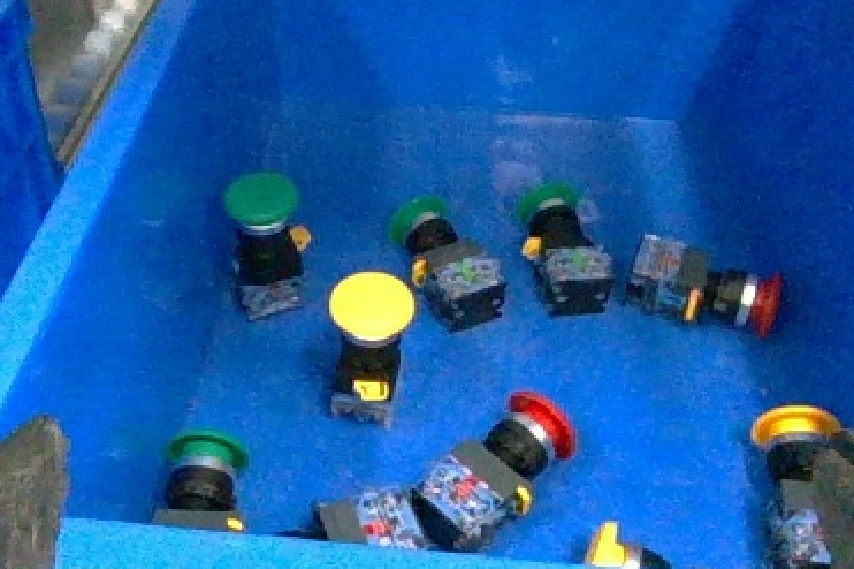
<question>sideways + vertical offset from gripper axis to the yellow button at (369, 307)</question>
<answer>0.1 inches right / 6.7 inches down</answer>
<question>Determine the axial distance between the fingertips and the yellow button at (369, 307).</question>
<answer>11.3 inches</answer>
